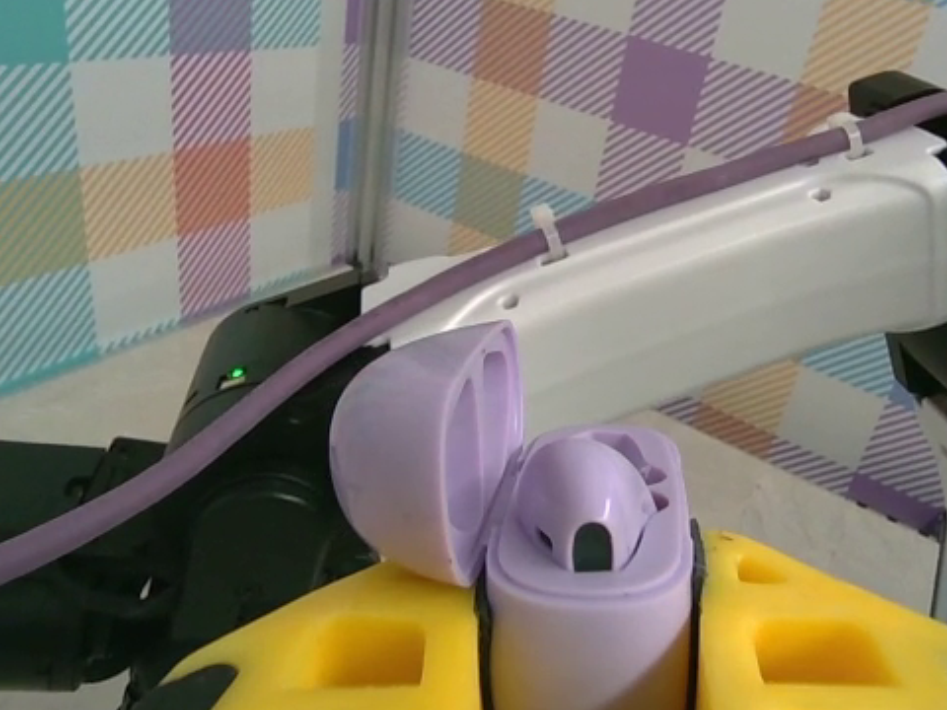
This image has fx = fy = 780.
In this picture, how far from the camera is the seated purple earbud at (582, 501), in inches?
3 inches
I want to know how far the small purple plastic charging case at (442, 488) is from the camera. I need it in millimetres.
66 millimetres
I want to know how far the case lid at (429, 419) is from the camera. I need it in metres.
0.07 metres
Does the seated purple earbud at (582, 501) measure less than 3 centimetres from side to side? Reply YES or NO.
YES
